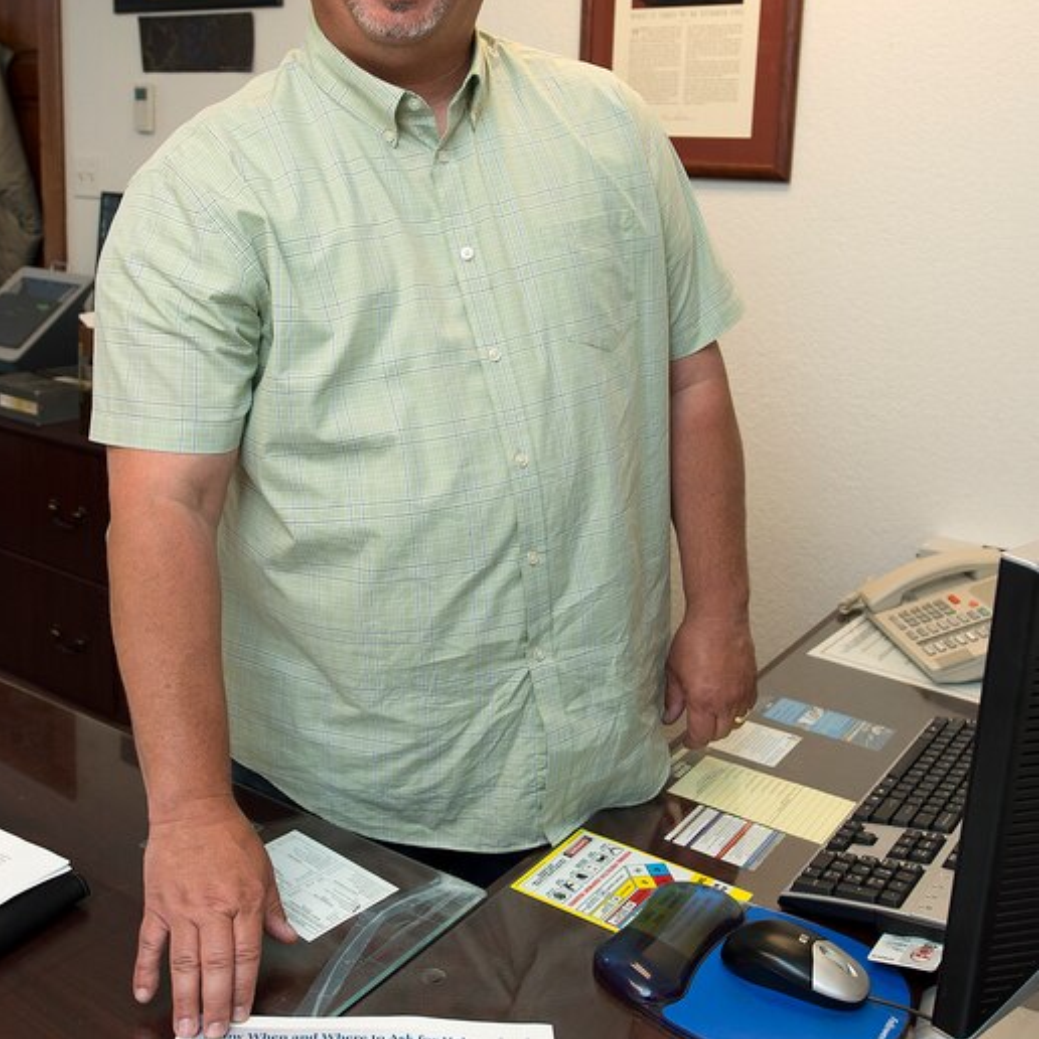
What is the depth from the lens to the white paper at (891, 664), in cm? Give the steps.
Opposite edges: (815, 645), (980, 696)
Actual span across the view: about 25.4 cm
Span in the image = sqrt((980 - 815)^2 + (696 - 645)^2) = 173 px
Focal length: about 1280 px
Distance from the camera = focal length * actual span / span in the image = 1280 * 25.4 / 173 = 187.9 cm
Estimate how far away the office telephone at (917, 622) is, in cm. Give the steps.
Opposite edges: (847, 602), (994, 602)
Actual span across the view: about 22.5 cm
Span in the image = 994 - 847 = 147 px
Distance from the camera = focal length * actual span / span in the image = 1280 * 22.5 / 147 = 195.9 cm
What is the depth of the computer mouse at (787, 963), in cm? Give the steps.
Opposite edges: (725, 936), (870, 985)
Actual span across the view: about 11.8 cm
Span in the image = sqrt((870 - 725)^2 + (985 - 936)^2) = 153 px
Distance from the camera = focal length * actual span / span in the image = 1280 * 11.8 / 153 = 98.7 cm
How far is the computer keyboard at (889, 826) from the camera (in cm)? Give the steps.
Opposite edges: (936, 717), (901, 934)
Actual span across the view: about 20.0 cm
Span in the image = sqrt((936 - 901)^2 + (934 - 717)^2) = 220 px
Distance from the camera = focal length * actual span / span in the image = 1280 * 20.0 / 220 = 116.4 cm
